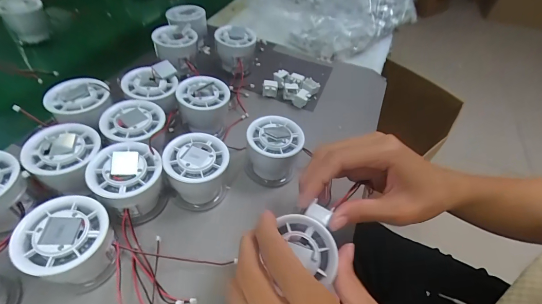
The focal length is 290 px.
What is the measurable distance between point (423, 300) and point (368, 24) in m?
0.45

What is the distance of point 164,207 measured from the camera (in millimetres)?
279

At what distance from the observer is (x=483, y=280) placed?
1.451ft

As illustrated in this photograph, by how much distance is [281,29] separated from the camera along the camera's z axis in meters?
0.54

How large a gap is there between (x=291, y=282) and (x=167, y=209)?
0.535 feet

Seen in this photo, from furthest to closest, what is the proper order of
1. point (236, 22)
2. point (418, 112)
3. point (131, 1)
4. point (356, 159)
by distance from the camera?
point (418, 112)
point (131, 1)
point (236, 22)
point (356, 159)

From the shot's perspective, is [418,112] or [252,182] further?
[418,112]

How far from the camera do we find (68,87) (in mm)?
296

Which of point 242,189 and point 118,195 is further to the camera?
point 242,189

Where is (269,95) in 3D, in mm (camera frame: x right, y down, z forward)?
(-3, -81, 410)

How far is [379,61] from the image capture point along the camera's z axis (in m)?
0.55

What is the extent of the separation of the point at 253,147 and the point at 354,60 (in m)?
0.33

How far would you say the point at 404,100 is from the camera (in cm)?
91.4

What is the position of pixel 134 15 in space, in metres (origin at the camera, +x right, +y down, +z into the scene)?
(-0.313, -0.313, 0.660)

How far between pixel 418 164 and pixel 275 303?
0.15 metres

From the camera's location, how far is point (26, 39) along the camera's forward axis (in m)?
0.46

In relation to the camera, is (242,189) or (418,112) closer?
(242,189)

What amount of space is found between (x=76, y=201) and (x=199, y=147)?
0.343 ft

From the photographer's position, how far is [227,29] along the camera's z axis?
42.2 cm

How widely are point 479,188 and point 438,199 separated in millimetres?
64

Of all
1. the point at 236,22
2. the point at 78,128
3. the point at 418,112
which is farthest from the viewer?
the point at 418,112

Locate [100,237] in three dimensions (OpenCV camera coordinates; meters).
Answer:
(-0.122, 0.061, 0.207)

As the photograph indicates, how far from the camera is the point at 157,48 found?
15.45 inches
